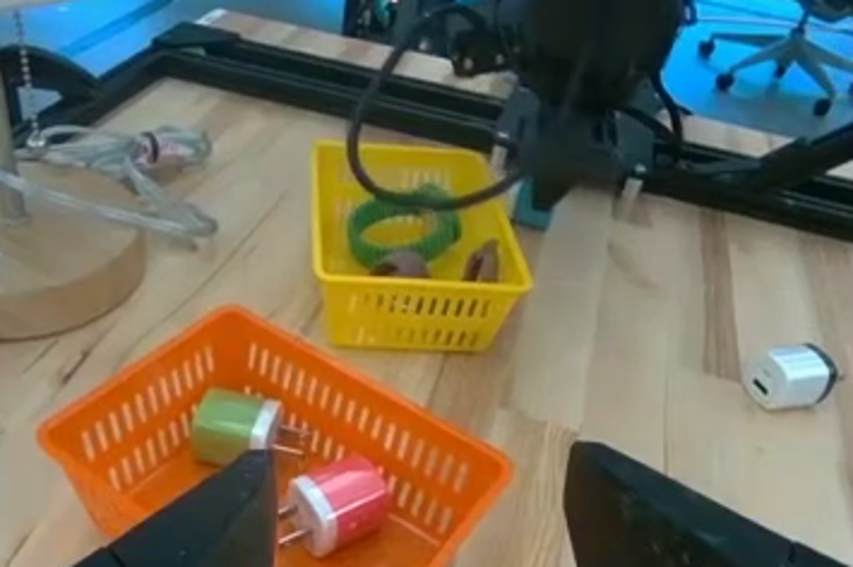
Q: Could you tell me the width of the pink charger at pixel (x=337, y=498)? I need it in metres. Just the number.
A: 0.041
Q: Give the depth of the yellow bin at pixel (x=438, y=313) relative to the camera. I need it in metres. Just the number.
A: 0.419
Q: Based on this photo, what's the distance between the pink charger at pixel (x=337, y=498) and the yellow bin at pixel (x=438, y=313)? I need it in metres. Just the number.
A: 0.139
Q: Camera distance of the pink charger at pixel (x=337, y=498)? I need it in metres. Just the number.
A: 0.317
